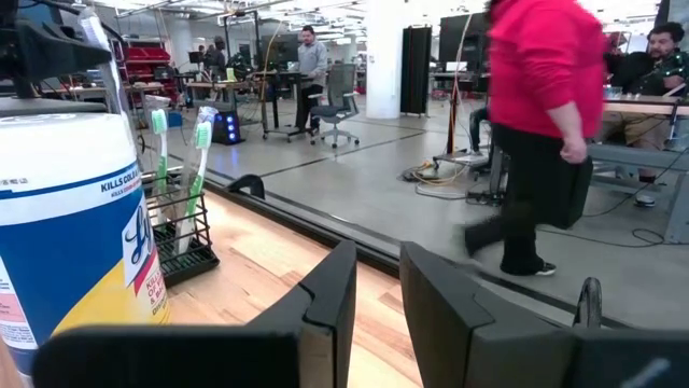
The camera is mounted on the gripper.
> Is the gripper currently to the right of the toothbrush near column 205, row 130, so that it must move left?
Yep.
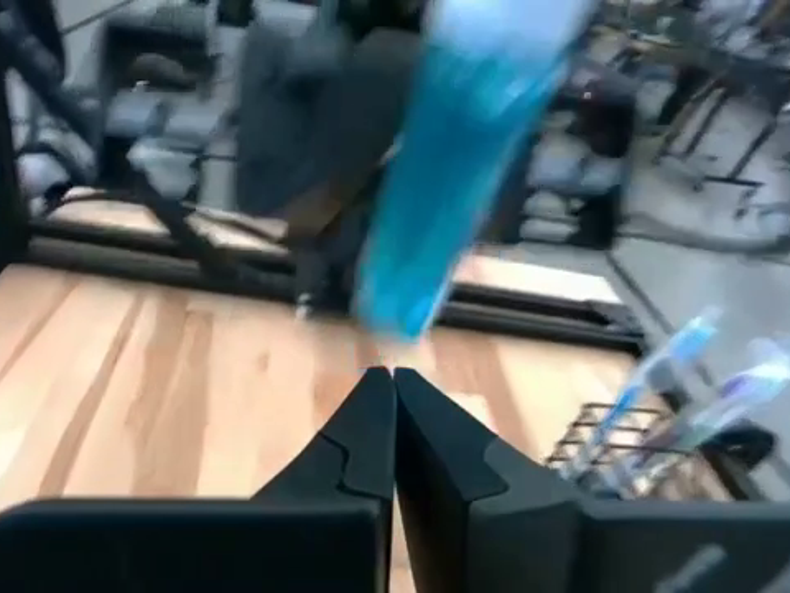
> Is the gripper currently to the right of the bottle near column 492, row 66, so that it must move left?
Nope.
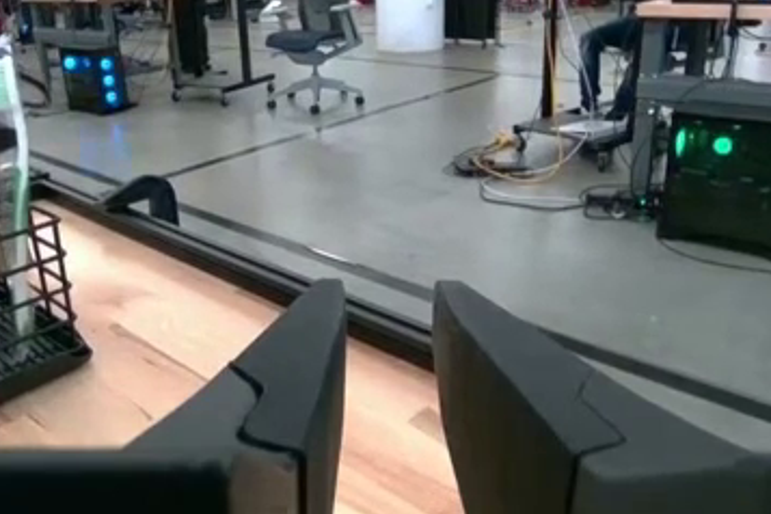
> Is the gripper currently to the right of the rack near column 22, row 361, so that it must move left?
Yep.
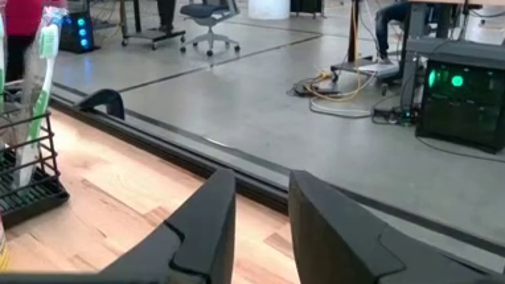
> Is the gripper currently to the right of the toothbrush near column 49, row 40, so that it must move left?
Yep.
